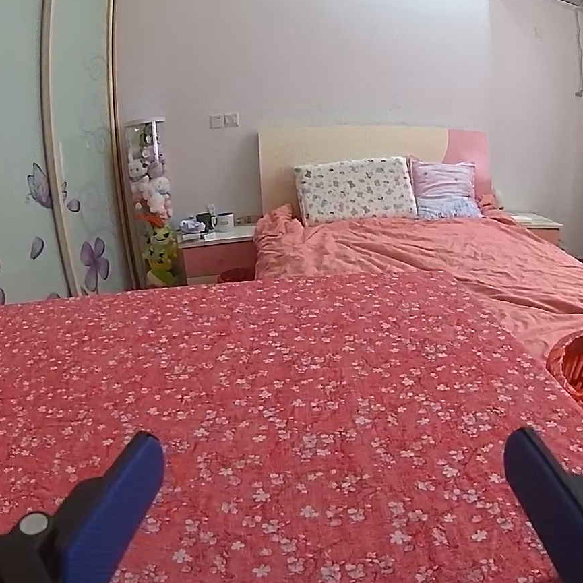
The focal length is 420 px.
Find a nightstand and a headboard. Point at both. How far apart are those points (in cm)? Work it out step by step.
Nightstand: at (209, 255), depth ≈ 210.8 cm
Headboard: at (284, 145), depth ≈ 221.2 cm
Difference in the image plane ≈ 75.4 cm
Depth difference = 221.2 − 210.8 = 10.4 cm
Distance = √(difference in the image plane² + depth difference²) = √(75.4² + 10.4²) = 76.1 cm
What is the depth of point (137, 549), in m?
0.227
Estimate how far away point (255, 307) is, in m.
0.591
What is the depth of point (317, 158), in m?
2.256
